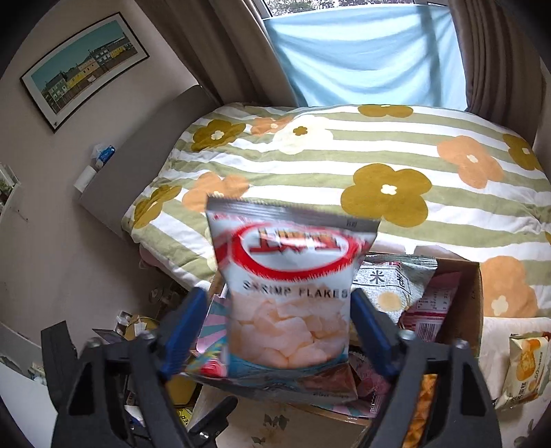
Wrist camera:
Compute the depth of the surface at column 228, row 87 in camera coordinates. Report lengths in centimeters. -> Maybe 114.2 centimeters.
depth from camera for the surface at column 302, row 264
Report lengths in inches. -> Somewhere near 4.2 inches.
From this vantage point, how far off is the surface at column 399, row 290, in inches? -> It's 5.9 inches away.
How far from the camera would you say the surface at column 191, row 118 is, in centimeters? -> Close to 113.3 centimeters.
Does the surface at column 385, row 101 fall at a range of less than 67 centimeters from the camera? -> No.
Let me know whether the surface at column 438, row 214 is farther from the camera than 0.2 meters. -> Yes.
